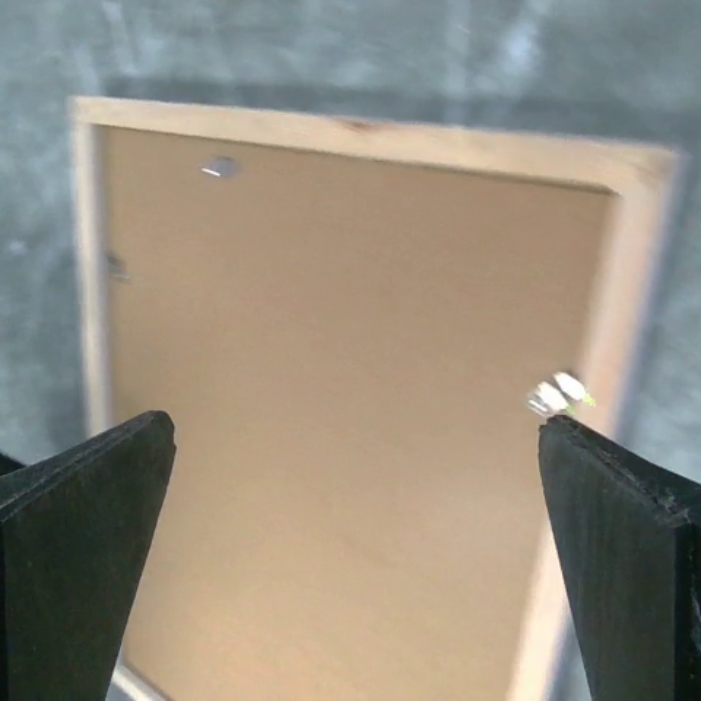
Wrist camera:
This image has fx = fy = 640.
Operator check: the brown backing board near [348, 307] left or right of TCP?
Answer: Left, that's it.
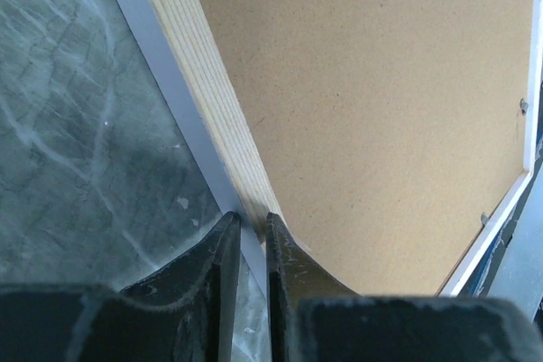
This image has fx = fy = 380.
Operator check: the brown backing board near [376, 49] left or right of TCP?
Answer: Right, that's it.
